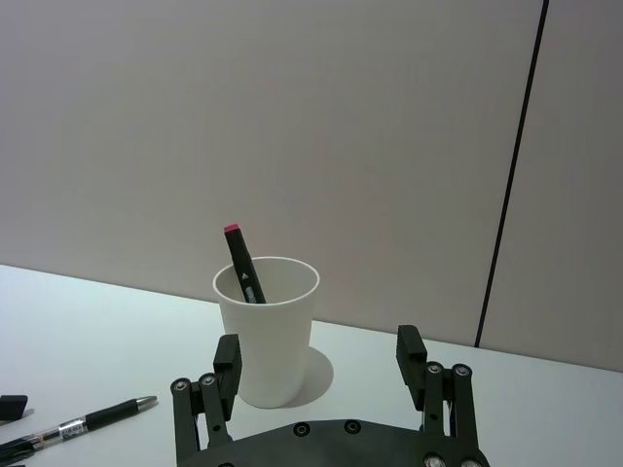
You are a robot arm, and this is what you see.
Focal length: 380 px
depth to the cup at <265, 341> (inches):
11.5
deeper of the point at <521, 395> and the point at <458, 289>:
point at <458, 289>
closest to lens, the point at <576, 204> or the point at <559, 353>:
point at <576, 204>
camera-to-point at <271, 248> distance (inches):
17.6
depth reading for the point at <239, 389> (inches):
13.2
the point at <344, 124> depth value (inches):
14.5
